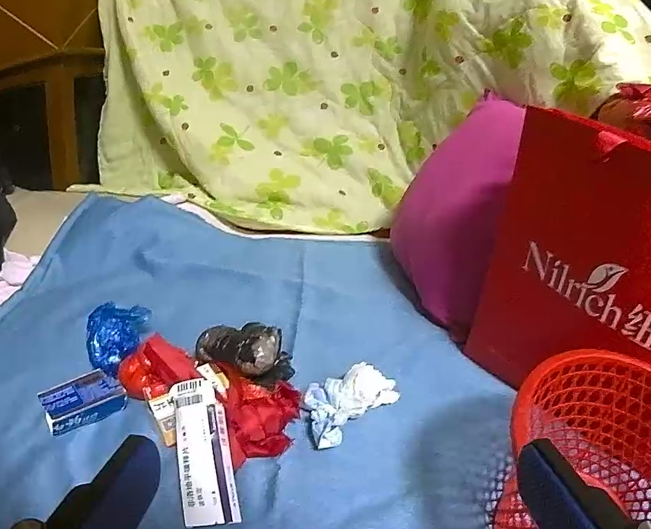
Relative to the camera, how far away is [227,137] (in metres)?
1.00

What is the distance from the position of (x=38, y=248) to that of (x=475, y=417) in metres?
0.84

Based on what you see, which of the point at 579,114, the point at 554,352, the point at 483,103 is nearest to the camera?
the point at 554,352

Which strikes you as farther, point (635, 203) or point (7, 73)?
point (7, 73)

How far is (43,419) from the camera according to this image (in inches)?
14.69

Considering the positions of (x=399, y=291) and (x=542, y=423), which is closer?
(x=542, y=423)

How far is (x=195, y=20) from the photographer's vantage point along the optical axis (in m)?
0.97

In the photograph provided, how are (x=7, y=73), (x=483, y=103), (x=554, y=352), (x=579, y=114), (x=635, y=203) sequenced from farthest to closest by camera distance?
1. (x=7, y=73)
2. (x=483, y=103)
3. (x=579, y=114)
4. (x=554, y=352)
5. (x=635, y=203)

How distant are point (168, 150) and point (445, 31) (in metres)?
0.73

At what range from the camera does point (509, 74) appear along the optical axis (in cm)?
70.2

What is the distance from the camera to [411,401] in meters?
0.44

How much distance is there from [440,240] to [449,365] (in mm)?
172

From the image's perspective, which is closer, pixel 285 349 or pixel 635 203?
pixel 635 203

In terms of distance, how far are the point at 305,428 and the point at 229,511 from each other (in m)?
0.12

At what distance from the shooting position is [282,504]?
1.023 feet

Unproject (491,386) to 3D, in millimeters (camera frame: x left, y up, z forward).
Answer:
(-197, -141, 467)

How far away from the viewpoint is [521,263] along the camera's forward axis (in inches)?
16.04

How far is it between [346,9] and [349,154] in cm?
39.8

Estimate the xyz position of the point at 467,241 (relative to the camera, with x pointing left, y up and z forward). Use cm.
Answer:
(-18.2, 3.2, 53.3)

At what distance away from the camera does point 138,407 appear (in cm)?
41.1

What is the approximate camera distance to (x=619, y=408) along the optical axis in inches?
12.13

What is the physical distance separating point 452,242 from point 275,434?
1.105 ft

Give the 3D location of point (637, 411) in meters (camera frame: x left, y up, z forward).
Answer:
(-0.284, -0.125, 0.297)
